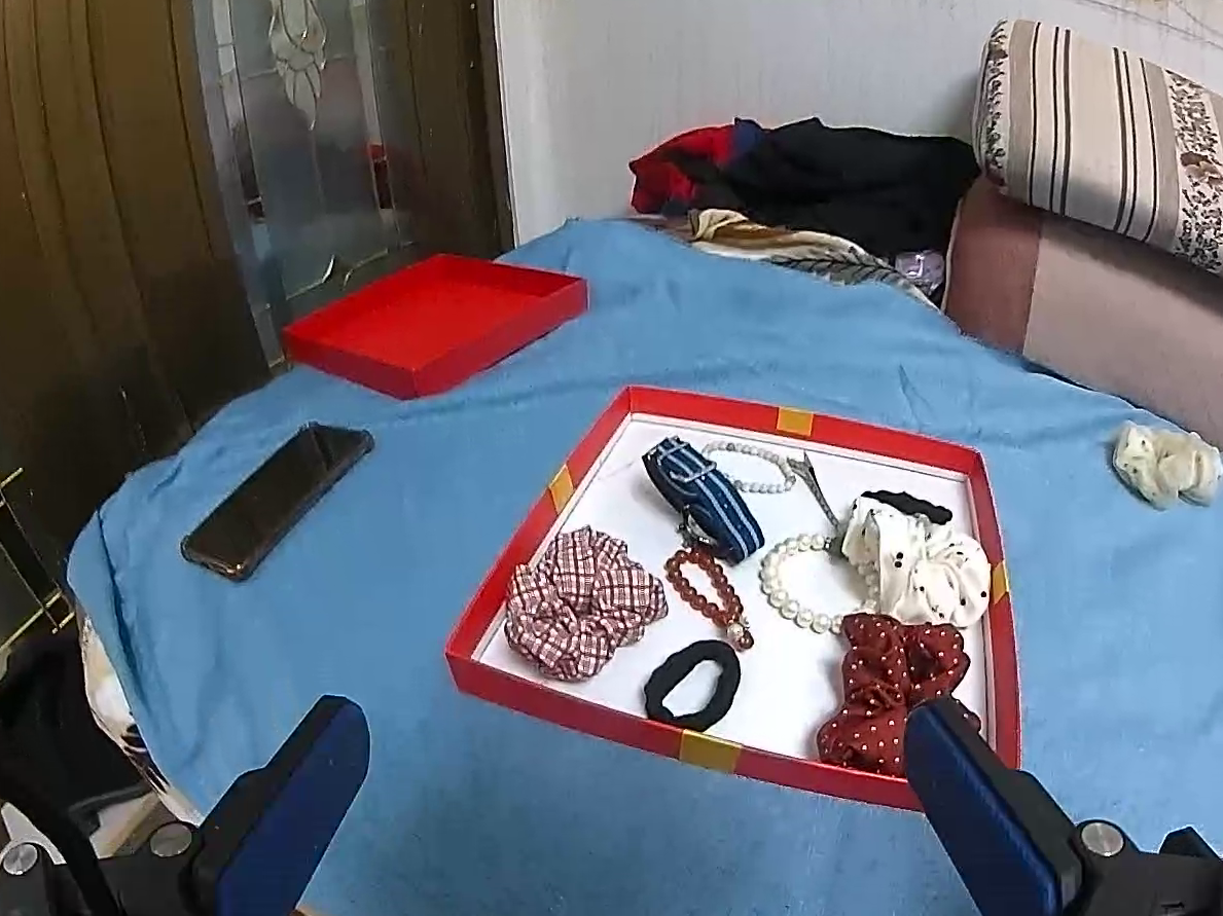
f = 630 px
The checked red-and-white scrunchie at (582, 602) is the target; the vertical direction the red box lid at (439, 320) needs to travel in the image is down.
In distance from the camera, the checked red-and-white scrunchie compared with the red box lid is closer.
